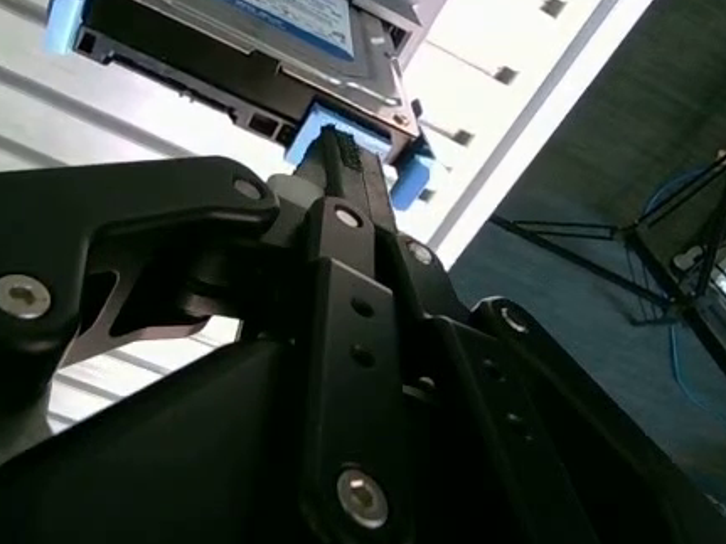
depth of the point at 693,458 1.793 m.
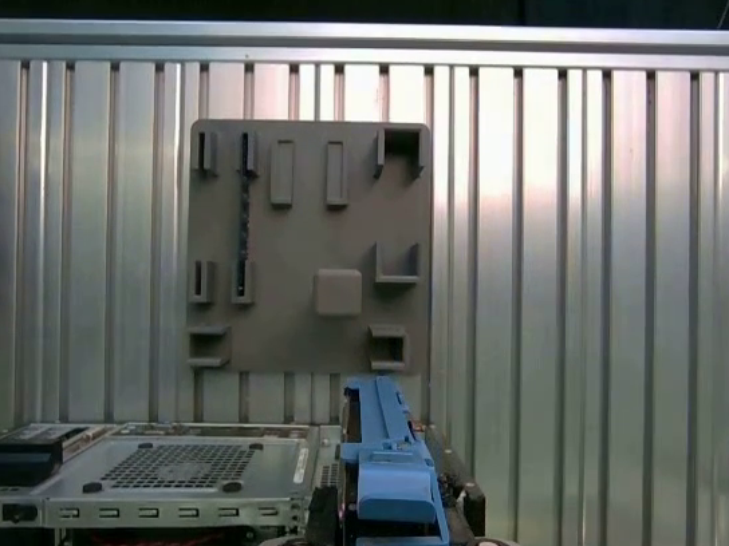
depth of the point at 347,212 0.455 m.
